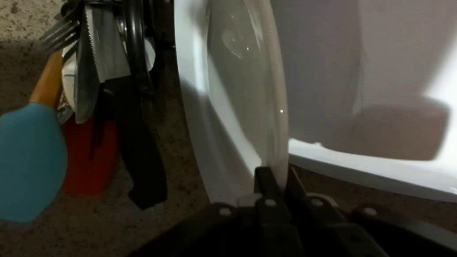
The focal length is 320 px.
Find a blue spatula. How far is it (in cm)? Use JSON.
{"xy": [21, 171], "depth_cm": 25.1}
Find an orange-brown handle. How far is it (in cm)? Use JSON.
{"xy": [47, 91], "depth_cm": 28.2}
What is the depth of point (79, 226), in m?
0.369
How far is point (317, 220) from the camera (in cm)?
11.4
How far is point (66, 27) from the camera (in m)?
0.289
